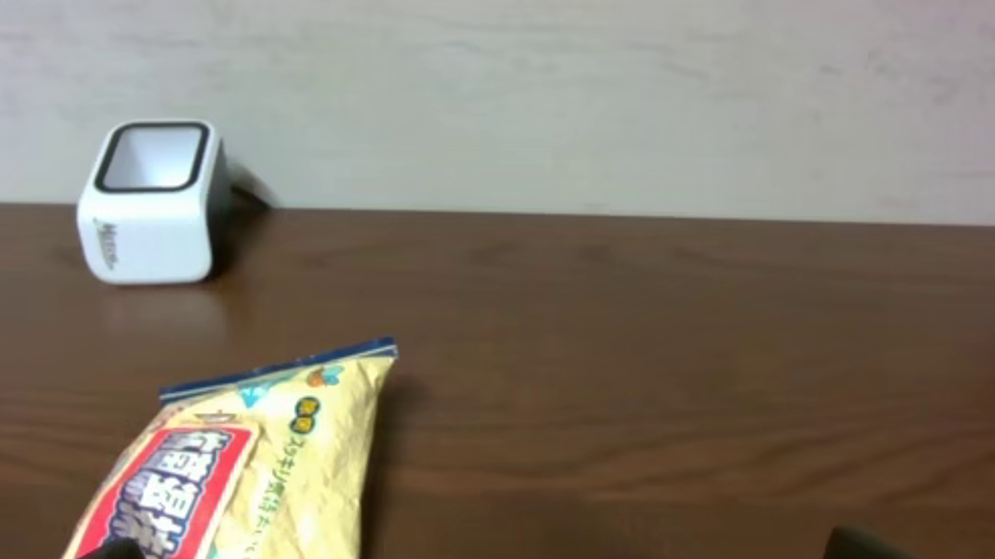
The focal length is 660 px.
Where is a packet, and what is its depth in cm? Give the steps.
Pixel: (231, 491)
Edges: (90, 501), (357, 533)
Size in pixels = √((357 − 90)² + (533 − 501)²) = 269 px
Actual size ≈ 9.9 cm
Distance from the camera = focal length × actual size / size in pixels = 660 × 9.9 / 269 = 24.3 cm
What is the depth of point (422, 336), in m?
0.420
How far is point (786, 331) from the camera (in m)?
0.430
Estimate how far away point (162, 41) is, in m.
0.513
